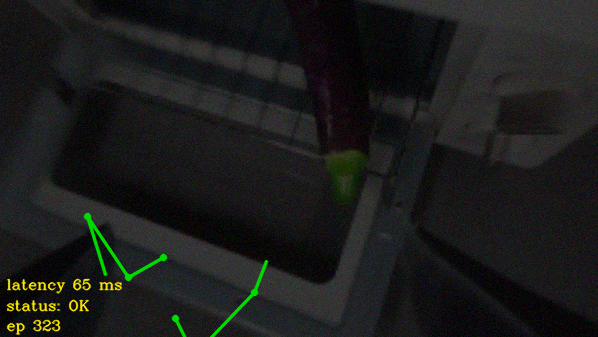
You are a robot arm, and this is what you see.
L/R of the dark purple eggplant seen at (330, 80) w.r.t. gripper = right
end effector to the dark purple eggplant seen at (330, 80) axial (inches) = 7
